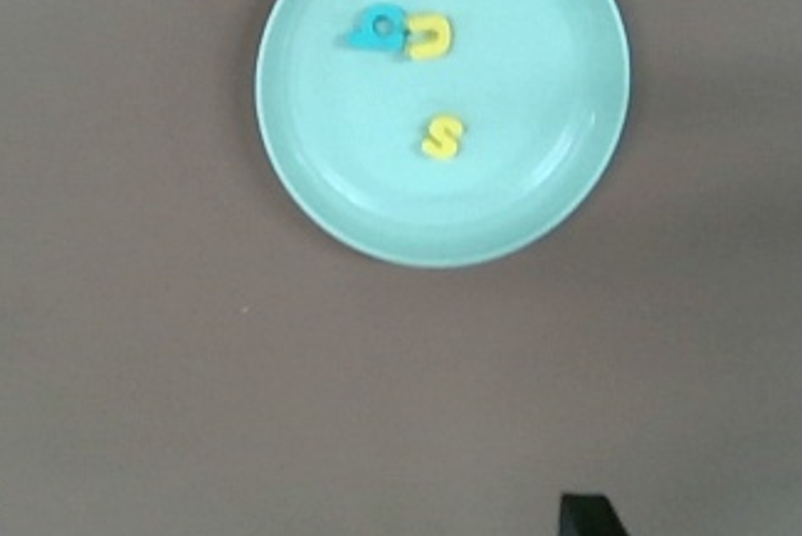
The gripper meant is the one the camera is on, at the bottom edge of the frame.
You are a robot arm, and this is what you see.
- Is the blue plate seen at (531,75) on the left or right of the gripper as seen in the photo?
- Right.
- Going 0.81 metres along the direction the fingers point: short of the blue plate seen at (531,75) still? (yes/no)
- No.
